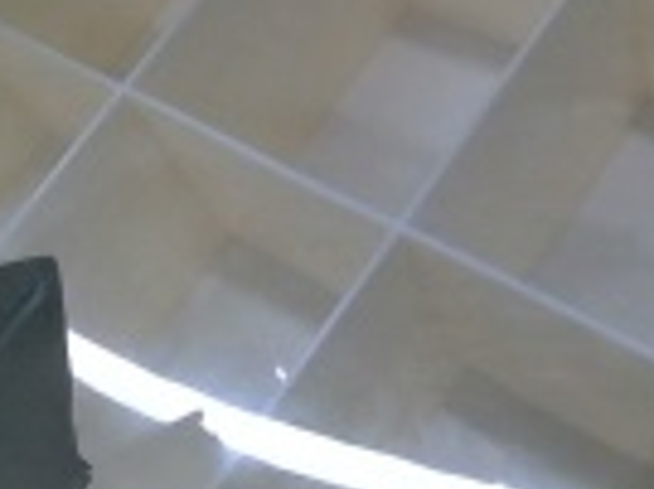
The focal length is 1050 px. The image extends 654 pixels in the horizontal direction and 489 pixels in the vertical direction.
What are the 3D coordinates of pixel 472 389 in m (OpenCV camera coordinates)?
(0.025, 0.024, 0.176)

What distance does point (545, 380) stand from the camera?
6.15 inches

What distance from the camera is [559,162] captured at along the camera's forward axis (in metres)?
0.175

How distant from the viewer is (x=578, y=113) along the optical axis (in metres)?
0.173

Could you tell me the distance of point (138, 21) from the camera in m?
0.236

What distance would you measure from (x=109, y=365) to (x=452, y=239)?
77 millimetres

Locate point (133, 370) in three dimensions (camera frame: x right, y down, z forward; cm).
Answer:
(-3.6, 2.4, 20.0)

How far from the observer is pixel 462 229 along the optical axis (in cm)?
15.9

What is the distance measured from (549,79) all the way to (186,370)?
8.5 centimetres

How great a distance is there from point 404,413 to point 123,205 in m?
0.060

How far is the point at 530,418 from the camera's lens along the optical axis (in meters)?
0.171

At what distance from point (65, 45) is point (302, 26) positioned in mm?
57

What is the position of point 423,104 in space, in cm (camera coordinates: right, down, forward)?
(2.0, -2.8, 20.9)

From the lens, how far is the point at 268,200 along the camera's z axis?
17.1 cm

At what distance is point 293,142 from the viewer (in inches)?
8.22

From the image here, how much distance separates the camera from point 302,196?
157mm
